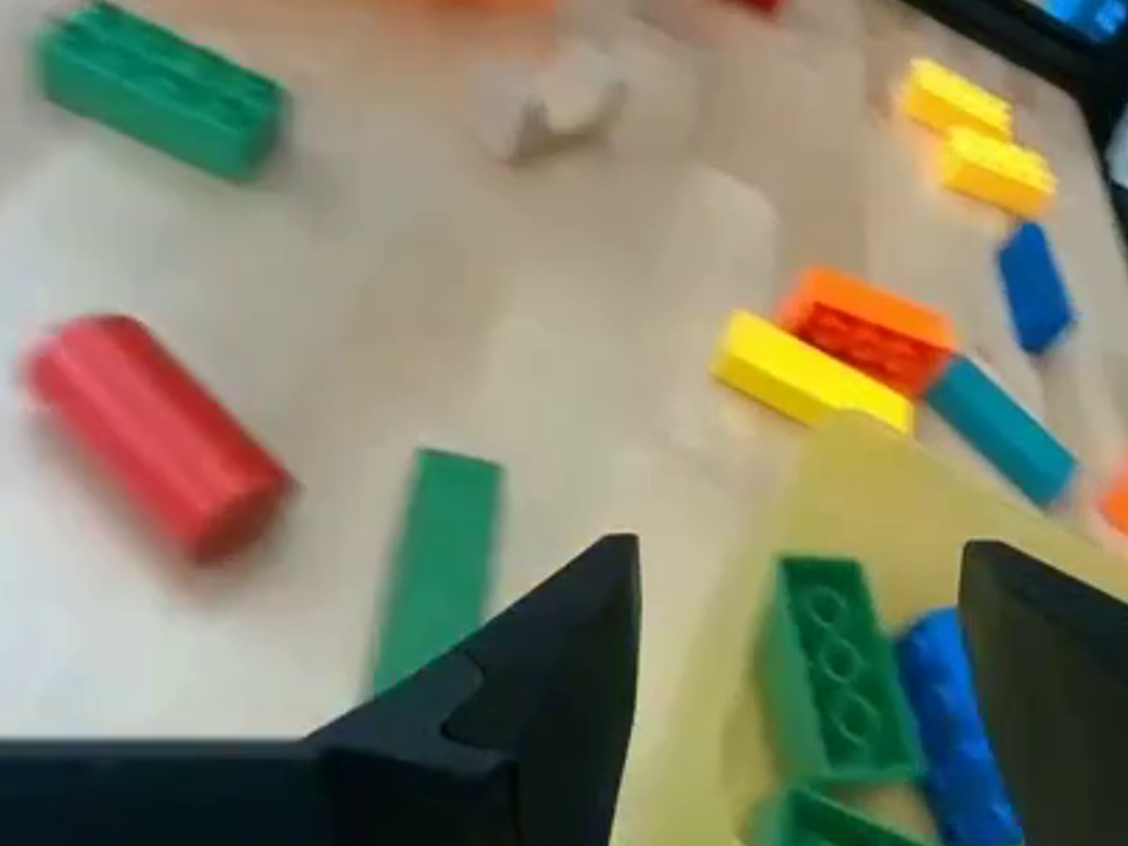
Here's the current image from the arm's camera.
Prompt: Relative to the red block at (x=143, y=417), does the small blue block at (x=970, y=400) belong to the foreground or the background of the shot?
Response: the background

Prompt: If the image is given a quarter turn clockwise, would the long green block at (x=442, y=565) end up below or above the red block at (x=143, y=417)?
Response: below

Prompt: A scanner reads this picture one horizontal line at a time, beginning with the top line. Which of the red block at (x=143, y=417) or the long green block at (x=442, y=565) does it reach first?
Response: the red block

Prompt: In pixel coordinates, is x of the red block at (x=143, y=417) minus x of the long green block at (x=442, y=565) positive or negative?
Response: negative

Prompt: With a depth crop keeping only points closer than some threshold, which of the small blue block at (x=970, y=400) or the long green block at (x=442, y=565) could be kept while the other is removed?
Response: the long green block

